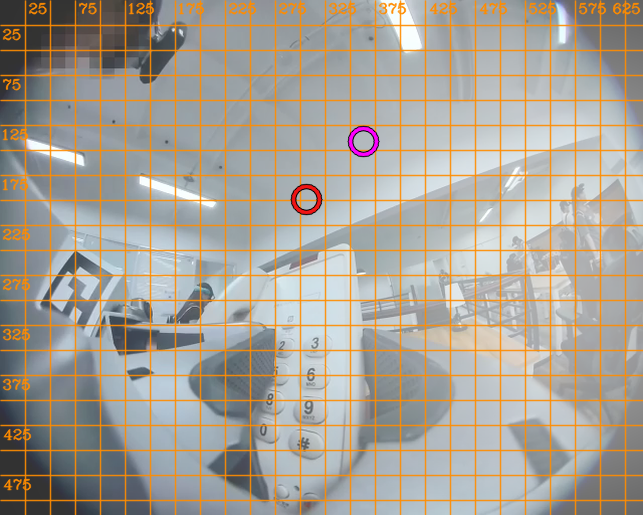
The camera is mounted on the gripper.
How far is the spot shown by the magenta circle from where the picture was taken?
6.9 feet

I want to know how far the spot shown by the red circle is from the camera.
8.5 feet

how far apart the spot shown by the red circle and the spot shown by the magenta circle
4.5 feet

